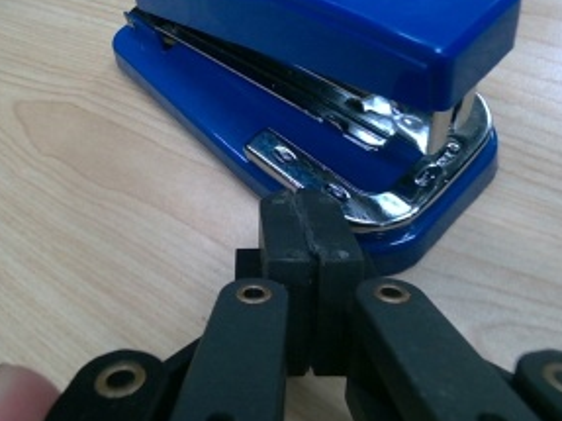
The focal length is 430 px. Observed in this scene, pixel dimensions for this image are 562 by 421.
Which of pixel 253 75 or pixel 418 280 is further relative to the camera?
pixel 253 75

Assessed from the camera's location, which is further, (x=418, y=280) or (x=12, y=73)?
(x=12, y=73)

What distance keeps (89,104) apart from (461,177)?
0.129m

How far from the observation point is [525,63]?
0.136m

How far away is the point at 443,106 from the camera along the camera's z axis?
0.278 feet

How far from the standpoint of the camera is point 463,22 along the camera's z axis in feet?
0.264

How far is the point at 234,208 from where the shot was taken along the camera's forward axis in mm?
124

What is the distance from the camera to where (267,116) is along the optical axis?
127mm

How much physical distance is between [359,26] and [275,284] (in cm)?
5.4

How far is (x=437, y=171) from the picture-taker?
0.107 metres

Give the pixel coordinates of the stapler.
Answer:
[318, 79]

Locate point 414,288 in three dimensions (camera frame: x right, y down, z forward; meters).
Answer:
(0.023, 0.014, 0.075)

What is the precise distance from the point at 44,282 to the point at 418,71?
11.2cm

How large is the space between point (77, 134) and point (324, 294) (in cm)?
11.5

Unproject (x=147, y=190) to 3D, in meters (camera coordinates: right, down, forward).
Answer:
(-0.042, -0.006, 0.130)

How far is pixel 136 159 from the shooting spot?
0.138 metres

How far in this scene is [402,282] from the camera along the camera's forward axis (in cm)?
7.6

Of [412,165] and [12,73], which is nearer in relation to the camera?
[412,165]
